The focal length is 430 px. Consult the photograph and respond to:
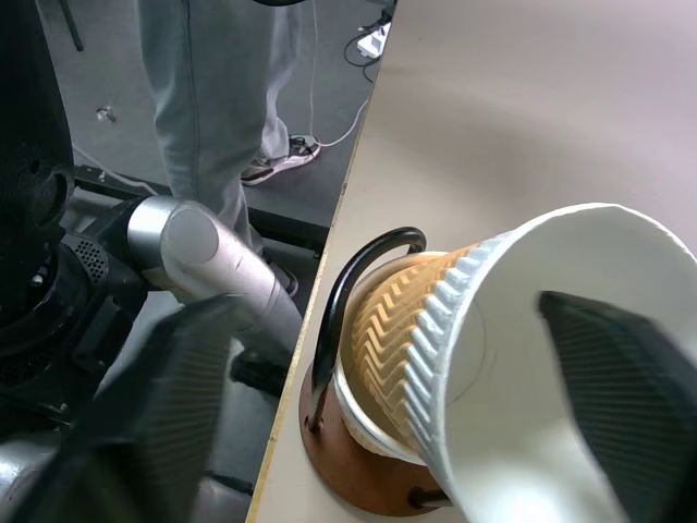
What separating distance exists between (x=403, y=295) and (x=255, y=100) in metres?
0.66

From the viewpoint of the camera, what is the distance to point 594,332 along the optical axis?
0.263 ft

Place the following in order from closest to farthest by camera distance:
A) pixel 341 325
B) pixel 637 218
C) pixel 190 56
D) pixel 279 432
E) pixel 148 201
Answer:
1. pixel 637 218
2. pixel 341 325
3. pixel 279 432
4. pixel 148 201
5. pixel 190 56

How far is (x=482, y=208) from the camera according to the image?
30.6cm

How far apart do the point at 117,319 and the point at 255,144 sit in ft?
1.72

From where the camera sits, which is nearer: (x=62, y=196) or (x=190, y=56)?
(x=62, y=196)

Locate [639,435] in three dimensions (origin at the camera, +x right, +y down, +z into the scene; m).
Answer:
(0.048, 0.028, 0.068)

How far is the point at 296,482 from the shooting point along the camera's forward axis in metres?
0.22

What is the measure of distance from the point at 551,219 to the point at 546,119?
1.002 ft

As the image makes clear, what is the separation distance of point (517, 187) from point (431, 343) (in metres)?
0.26

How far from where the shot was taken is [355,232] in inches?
11.31

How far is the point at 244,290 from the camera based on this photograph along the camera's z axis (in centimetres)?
48.7

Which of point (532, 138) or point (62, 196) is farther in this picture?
point (532, 138)

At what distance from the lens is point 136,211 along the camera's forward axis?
0.40 m

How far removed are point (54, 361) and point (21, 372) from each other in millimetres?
20

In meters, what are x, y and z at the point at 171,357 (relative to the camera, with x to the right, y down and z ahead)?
(-0.027, 0.016, 0.069)

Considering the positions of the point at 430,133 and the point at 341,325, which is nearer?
the point at 341,325

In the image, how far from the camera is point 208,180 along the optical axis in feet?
2.65

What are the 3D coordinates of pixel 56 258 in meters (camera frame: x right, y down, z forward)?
(-0.196, -0.002, 0.292)

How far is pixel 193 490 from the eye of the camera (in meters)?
0.07

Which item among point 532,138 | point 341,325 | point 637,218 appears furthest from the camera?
point 532,138

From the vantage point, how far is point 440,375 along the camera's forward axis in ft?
0.29

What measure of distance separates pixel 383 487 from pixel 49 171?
0.24m
